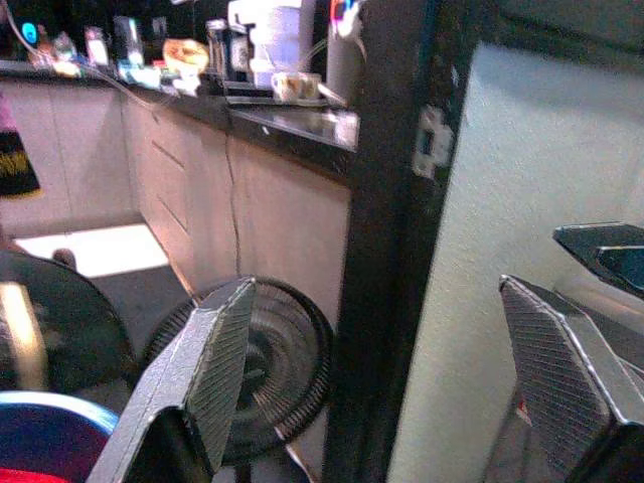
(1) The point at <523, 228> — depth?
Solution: about 51.6 cm
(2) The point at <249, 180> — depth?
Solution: about 92.1 cm
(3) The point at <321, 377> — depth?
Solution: about 69.8 cm
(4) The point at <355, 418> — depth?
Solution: about 61.6 cm
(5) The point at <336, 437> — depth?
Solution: about 67.4 cm
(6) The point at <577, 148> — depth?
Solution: about 52.5 cm
